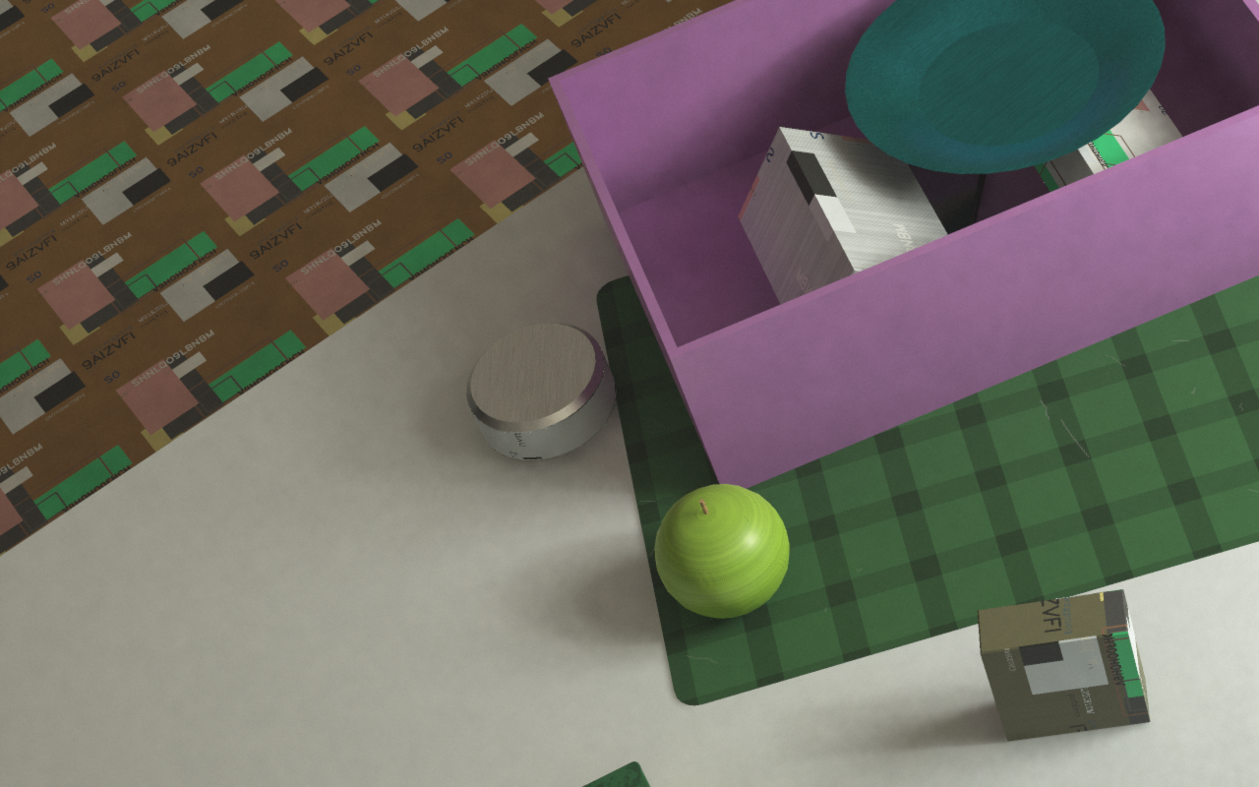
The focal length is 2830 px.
How far is the box seen at (1063, 665) from the spot at (553, 111)? -> 1.60 m.
Estimate the distance that separates the plate seen at (1000, 79) and the spot at (1154, 237). -> 0.15 m.
How far away does the spot at (649, 260) sit from the point where this was shot? -> 1.75 m.
Which is the far one, the plate seen at (1000, 79) or the box seen at (1063, 665)? -> The plate.
